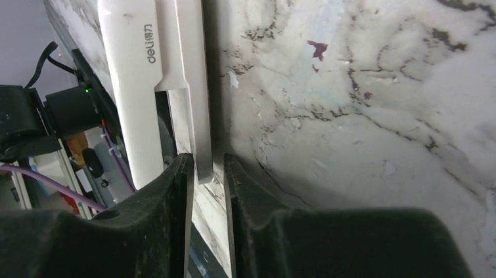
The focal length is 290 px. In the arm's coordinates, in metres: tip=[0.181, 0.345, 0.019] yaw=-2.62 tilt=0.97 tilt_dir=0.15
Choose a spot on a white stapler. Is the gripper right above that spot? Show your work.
White stapler: at (150, 19)
Where the gripper would land: (209, 158)
Gap right in the picture ≈ -0.005 m
Gap up in the picture ≈ 0.072 m
Picture right, in the arm's axes = (cos(yaw), sin(yaw)) = (cos(-2.62), sin(-2.62)) = (-0.867, -0.498)
Picture up, in the arm's axes = (-sin(yaw), cos(yaw)) = (0.498, -0.867)
Move = gap right × picture right + gap up × picture up = -0.005 × (-0.867, -0.498) + 0.072 × (0.498, -0.867) = (0.040, -0.060) m
Target = tip + move = (0.181, 0.345) + (0.040, -0.060) = (0.221, 0.285) m
Distance to move = √(0.040² + (-0.060)²) = 0.072 m
Lined up (within 0.02 m)? 0.072 ≥ 0.02, so no
